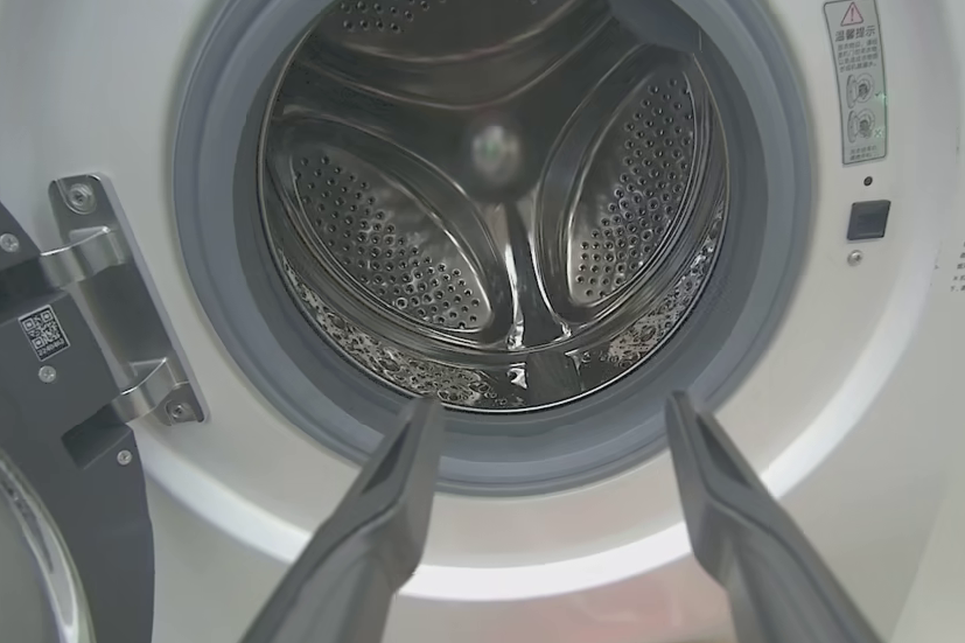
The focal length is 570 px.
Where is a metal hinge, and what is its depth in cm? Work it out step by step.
Position in the image: (91, 271)
Edge pixels: (53, 181), (154, 413)
Size in pixels = sqrt((154 - 53)**2 + (413 - 181)**2) = 253 px
True size ~ 11.8 cm
Depth = focal length * true size / size in pixels = 570 * 11.8 / 253 = 26.6 cm
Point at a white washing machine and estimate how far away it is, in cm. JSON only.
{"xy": [749, 148], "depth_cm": 28.5}
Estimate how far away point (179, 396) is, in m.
0.303
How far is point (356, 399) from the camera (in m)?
0.348
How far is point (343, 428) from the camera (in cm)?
33.2
